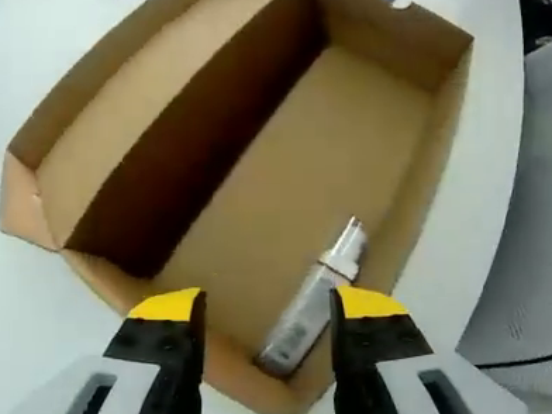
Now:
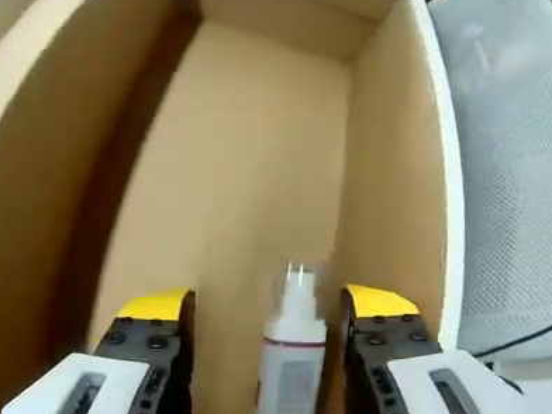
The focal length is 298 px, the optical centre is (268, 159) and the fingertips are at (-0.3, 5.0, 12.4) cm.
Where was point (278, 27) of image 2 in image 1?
[381, 58]
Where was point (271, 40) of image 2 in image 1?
[375, 66]
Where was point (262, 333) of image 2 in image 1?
[316, 256]
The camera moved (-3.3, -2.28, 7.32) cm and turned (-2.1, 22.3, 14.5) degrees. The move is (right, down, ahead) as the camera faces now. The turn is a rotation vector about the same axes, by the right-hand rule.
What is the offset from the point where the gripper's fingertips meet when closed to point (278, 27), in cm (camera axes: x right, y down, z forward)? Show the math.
Same point in image 1: (381, 58)
Lens distortion: too large to triangulate
Depth ≈ 21.0 cm
Right of the camera ≈ 0.7 cm
Down from the camera ≈ -10.0 cm
From the fingertips = (right, down, depth) − fingertips = (0.7, -10.0, 21.0) − (-0.3, 5.0, 12.4) = (1.0, -15.0, 8.6) cm
Between the fingers? no
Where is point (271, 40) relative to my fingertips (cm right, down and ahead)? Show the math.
Same point in image 1: (375, 66)
Lens distortion: too large to triangulate
Depth ≈ 22.2 cm
Right of the camera ≈ 0.2 cm
Down from the camera ≈ -9.4 cm
From the fingertips = (right, down, depth) − fingertips = (0.2, -9.4, 22.2) − (-0.3, 5.0, 12.4) = (0.5, -14.4, 9.8) cm
Between the fingers? no
